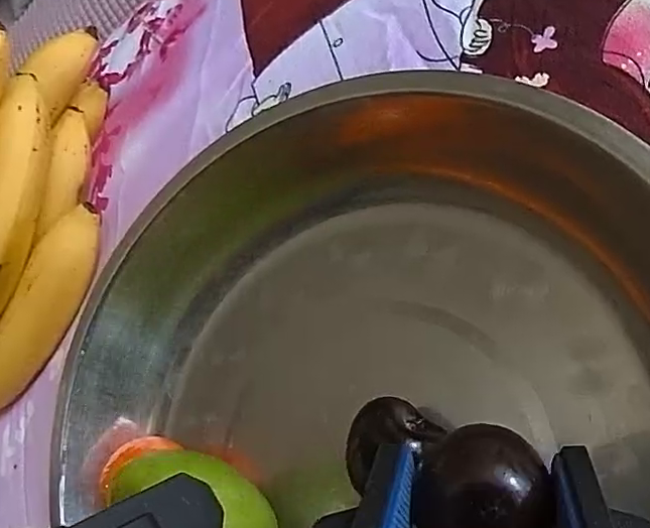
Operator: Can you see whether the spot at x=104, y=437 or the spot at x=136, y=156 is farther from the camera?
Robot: spot at x=136, y=156
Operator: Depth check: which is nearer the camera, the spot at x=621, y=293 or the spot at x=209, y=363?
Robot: spot at x=621, y=293
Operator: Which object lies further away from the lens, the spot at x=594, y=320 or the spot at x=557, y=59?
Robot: spot at x=557, y=59
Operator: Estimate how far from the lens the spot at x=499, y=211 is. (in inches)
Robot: 6.9
